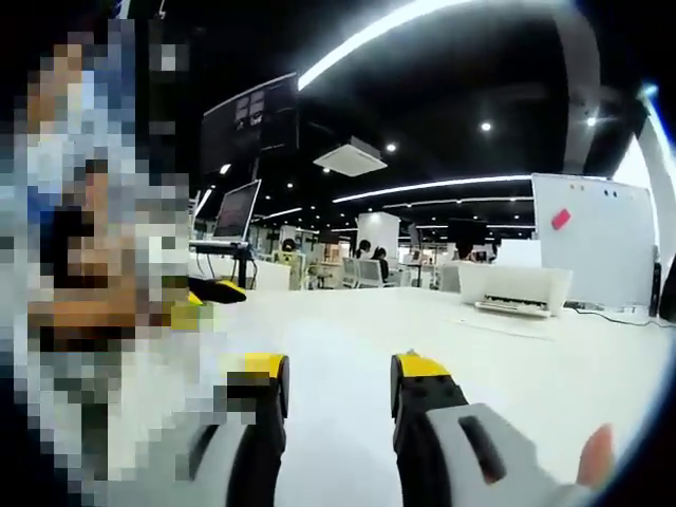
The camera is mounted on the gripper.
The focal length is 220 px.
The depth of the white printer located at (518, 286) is 22 inches.
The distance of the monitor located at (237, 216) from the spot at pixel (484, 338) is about 35 inches.
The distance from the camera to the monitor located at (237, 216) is 32 inches.
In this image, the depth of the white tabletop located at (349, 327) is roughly 15 inches.
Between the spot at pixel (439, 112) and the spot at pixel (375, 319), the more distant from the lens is the spot at pixel (439, 112).
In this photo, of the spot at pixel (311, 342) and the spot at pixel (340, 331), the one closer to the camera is the spot at pixel (311, 342).
